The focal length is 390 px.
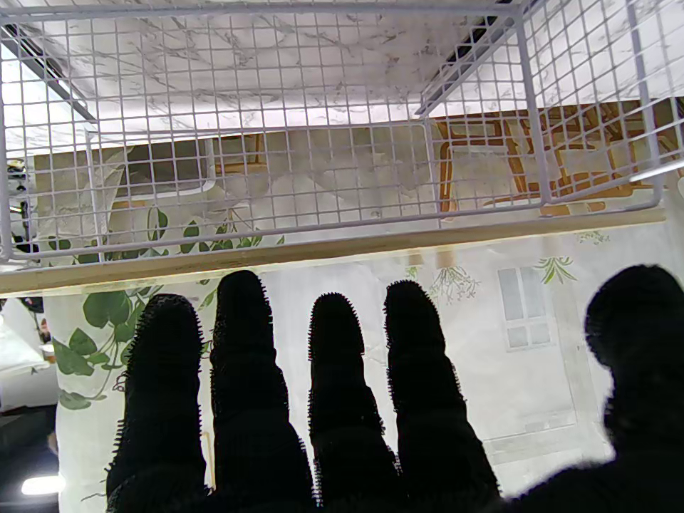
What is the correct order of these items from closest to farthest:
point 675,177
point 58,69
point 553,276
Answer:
point 58,69, point 553,276, point 675,177

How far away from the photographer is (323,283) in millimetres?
694

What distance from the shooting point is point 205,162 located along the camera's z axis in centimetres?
71.3

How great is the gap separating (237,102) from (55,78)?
6.28 inches

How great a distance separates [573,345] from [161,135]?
0.761 meters

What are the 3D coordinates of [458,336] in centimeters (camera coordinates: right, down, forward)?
(21.1, 14.5, 69.6)

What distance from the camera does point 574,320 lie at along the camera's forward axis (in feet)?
2.359

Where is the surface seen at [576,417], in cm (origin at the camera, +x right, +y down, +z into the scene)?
(42.6, 29.3, 68.8)

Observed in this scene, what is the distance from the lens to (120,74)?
342mm

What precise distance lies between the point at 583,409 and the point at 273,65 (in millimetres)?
755

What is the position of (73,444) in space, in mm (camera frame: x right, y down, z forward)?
(-441, 310, 644)

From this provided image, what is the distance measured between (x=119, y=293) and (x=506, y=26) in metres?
0.679

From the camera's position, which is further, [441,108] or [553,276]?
[553,276]

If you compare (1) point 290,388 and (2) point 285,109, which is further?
(1) point 290,388

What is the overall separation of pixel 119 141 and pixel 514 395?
28.88 inches

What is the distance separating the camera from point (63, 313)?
0.665 meters

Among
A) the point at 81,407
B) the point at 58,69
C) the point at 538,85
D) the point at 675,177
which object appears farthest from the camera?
the point at 675,177

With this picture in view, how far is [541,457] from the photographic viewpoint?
67.2 cm

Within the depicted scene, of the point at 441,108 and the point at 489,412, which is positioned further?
the point at 489,412

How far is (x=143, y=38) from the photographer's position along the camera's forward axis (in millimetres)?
296

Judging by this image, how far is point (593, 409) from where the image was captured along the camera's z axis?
69.4 cm

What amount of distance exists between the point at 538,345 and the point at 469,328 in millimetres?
135

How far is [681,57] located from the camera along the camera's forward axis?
413 millimetres
